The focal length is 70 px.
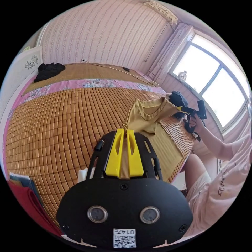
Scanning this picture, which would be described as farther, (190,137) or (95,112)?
(190,137)

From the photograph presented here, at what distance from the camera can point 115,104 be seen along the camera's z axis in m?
0.492

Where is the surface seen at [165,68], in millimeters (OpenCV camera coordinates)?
(974, -1515, 1343)

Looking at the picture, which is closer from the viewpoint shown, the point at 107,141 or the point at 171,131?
the point at 107,141

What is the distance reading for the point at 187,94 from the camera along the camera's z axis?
1.221m

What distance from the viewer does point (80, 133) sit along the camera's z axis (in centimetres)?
29.2

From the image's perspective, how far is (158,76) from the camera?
5.022 ft

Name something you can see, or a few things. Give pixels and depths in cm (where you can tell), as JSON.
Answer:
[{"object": "bright window", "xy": [213, 78]}, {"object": "brown short sleeve", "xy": [147, 118]}, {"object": "finer woven mat", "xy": [86, 71], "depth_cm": 69.6}, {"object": "pink striped wall", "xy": [104, 31]}, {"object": "tiled bamboo mat", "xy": [57, 126]}]

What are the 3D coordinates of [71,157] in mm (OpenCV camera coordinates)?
(-214, 109, 230)

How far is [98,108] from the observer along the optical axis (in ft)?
1.349

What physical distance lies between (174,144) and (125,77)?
1.026m

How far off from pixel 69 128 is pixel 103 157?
0.321 m

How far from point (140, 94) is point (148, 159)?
2.532 ft

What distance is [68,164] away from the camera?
0.682ft

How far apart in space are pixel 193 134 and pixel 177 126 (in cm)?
29.4

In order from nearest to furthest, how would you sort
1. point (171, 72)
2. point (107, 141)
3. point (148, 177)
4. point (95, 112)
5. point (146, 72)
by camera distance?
point (148, 177) → point (107, 141) → point (95, 112) → point (171, 72) → point (146, 72)

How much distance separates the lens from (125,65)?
1.380 metres

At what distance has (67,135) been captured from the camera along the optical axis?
0.265m
